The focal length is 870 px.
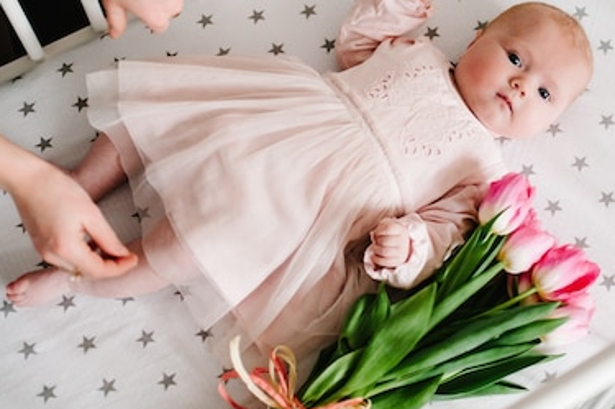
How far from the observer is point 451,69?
1.15 m

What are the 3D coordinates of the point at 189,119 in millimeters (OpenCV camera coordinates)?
(-146, -106, 1073)

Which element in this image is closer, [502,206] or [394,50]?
[502,206]

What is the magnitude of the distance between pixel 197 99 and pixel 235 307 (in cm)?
27

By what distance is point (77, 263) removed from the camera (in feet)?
2.95

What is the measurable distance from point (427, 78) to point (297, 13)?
8.9 inches

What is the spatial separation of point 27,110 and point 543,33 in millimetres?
681

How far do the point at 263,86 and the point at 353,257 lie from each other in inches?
9.5

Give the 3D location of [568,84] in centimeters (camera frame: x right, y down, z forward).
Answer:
(32, -15, 106)

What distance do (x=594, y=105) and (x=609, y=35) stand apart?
11 centimetres

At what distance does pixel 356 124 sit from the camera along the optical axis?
3.57 feet

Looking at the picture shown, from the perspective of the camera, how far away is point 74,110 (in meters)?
1.16

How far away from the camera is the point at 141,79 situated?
42.3 inches

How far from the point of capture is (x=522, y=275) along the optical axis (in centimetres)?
96

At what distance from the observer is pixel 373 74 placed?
1.12m

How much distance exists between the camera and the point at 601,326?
1.04 meters

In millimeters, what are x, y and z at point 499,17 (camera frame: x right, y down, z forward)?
(250, -243, 1116)

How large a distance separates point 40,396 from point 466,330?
19.7 inches

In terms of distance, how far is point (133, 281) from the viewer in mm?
1015
